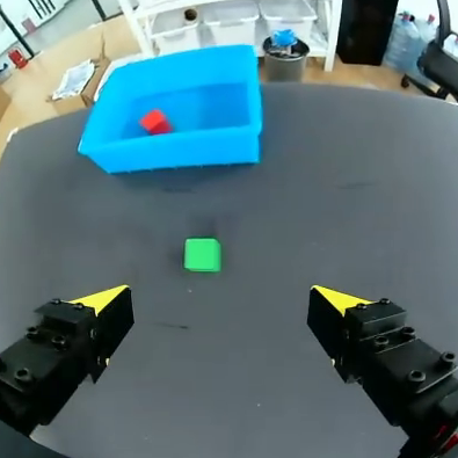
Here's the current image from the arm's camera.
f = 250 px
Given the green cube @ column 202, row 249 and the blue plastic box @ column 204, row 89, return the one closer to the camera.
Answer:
Closer: the green cube
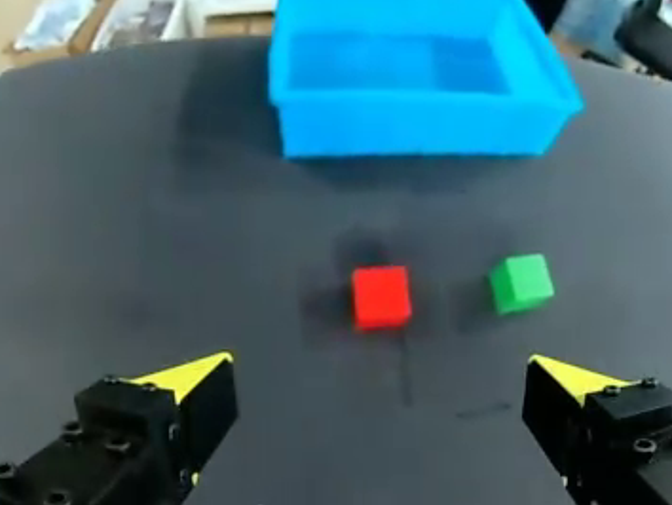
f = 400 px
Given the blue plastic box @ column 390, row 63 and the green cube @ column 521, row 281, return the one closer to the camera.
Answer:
Closer: the green cube
